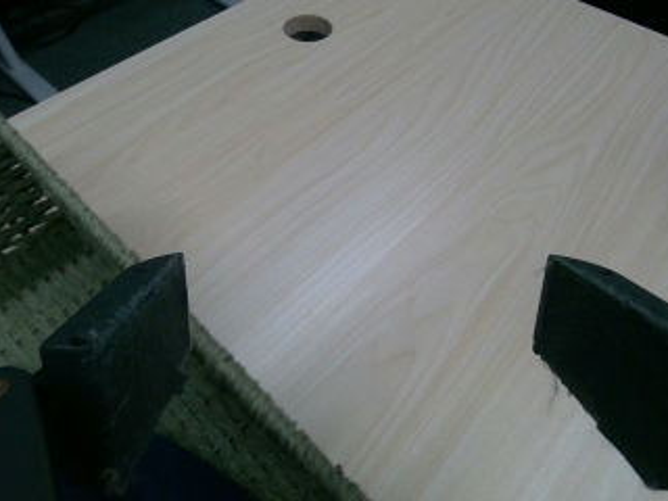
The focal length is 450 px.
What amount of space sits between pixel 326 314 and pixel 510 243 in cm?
14.1

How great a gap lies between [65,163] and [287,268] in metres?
0.20

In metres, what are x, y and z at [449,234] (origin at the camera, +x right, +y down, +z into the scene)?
(0.082, -0.011, 0.322)

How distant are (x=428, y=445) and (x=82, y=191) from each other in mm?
291

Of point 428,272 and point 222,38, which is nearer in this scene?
point 428,272

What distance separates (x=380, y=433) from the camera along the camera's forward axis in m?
0.25

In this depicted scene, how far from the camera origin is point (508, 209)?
337 millimetres

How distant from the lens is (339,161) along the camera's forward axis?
355 millimetres

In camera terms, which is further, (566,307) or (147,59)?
(147,59)

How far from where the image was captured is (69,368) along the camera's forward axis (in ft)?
0.20

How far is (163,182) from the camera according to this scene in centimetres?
33.6

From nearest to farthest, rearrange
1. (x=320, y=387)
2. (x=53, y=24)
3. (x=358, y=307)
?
1. (x=320, y=387)
2. (x=358, y=307)
3. (x=53, y=24)

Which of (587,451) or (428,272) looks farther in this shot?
(428,272)

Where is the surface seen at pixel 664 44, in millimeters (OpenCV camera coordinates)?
(336, -209, 464)

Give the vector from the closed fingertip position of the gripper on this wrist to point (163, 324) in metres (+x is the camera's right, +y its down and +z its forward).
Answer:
(-0.039, 0.006, -0.030)

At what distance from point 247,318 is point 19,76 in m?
1.48

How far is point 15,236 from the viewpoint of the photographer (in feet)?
0.94

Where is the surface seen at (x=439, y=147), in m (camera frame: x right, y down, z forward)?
(0.085, -0.084, 0.369)

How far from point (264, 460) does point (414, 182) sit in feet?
0.72

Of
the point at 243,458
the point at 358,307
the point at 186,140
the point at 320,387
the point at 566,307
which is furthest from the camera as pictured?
the point at 186,140

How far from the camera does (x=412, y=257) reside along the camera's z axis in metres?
0.31

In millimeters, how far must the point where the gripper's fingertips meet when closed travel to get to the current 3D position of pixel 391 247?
202

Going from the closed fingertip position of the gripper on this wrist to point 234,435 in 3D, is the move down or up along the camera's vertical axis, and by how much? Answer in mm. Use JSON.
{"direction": "down", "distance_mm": 89}

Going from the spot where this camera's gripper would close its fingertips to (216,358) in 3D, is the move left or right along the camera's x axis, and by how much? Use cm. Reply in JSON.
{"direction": "left", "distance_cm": 4.4}

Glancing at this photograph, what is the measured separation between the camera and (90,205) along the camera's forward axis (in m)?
0.32

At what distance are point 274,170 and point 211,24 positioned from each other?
0.21m

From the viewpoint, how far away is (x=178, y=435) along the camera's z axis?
0.23 metres
